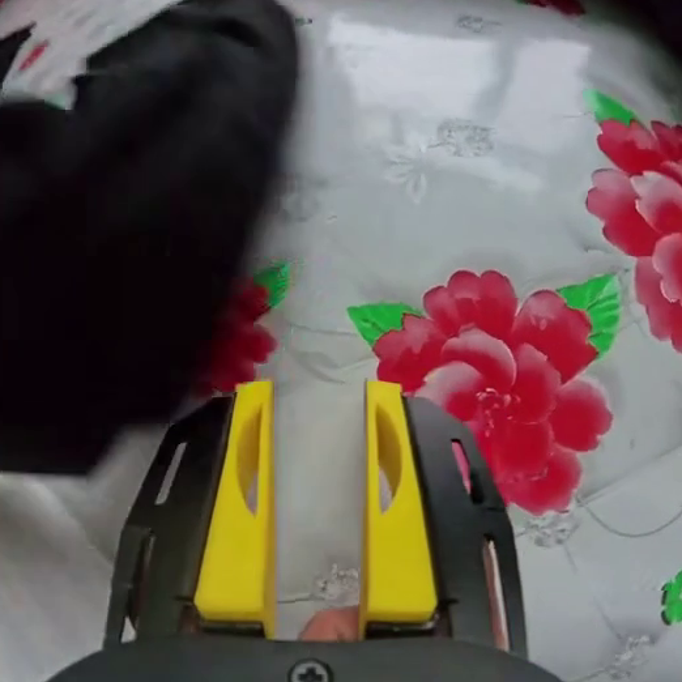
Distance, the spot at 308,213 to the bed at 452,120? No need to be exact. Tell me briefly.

Around 147 mm.

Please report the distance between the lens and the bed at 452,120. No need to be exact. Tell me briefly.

277 mm from the camera.

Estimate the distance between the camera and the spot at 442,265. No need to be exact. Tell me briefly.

253 mm.

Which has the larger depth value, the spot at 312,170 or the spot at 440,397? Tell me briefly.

The spot at 312,170, I'd say.

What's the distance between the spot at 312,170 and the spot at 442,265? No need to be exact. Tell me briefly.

127 mm or so.

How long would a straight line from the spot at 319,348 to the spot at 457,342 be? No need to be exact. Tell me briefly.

Best guess: 93 mm.

